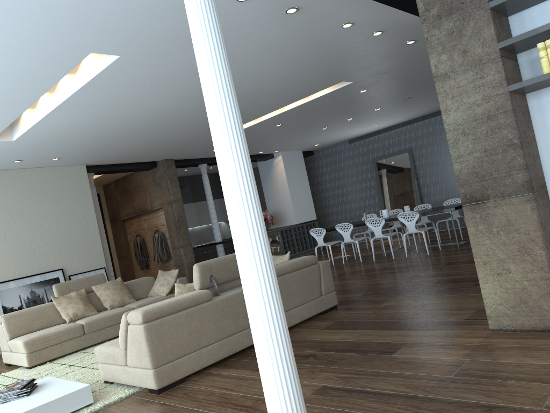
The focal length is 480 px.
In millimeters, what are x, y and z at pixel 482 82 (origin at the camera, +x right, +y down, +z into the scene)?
(1524, -913, 3497)

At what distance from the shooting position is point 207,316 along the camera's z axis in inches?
171

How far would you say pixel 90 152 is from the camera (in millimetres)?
8237

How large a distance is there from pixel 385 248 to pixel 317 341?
22.9 ft

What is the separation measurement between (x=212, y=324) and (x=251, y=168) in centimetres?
241

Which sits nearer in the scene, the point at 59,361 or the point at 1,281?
the point at 59,361

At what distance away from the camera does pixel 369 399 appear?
2925mm

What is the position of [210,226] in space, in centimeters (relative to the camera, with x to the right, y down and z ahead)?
(-203, 62, 1494)

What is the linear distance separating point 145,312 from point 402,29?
4083mm

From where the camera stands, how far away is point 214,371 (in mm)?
4203

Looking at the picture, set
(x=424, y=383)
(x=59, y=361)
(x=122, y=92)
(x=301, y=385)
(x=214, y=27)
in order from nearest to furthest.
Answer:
(x=214, y=27)
(x=424, y=383)
(x=301, y=385)
(x=122, y=92)
(x=59, y=361)

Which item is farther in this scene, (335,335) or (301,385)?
(335,335)

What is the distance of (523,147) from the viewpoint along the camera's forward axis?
11.2ft

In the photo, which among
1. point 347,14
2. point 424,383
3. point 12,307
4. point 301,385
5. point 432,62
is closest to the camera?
point 424,383

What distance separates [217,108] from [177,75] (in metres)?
3.25

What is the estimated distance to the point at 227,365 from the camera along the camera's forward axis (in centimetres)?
432

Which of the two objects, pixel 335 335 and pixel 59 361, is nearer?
pixel 335 335

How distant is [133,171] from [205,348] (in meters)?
7.15

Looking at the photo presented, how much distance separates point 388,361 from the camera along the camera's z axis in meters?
3.54

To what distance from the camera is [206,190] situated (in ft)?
38.6

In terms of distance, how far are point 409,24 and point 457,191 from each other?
24.6ft

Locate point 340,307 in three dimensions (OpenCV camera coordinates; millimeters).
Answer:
(793, 1213, 5738)

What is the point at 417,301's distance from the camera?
521 cm
